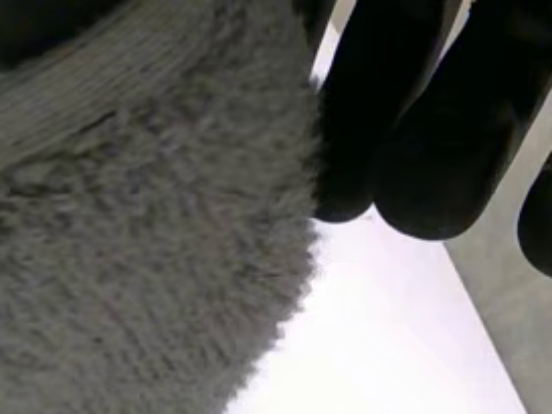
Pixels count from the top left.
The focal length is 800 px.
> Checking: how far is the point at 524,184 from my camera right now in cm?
About 78.0 cm.
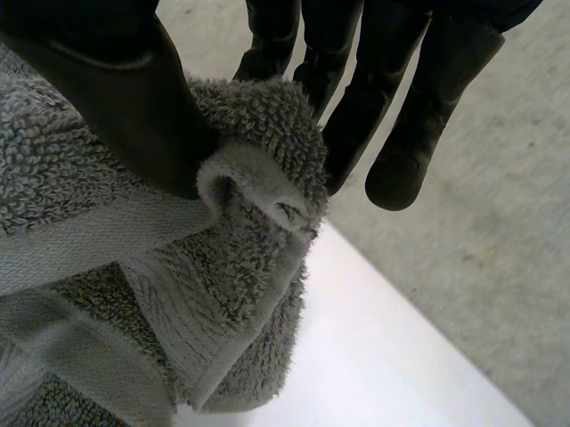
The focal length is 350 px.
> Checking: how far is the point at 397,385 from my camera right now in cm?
About 33.0 cm.
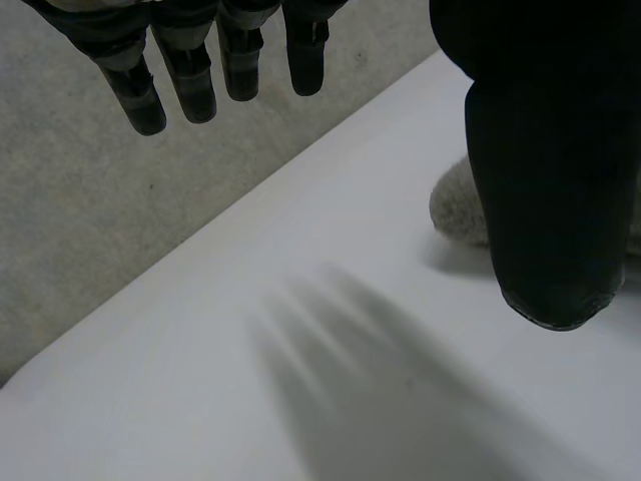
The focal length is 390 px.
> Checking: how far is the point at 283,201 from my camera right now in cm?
About 54.4 cm.
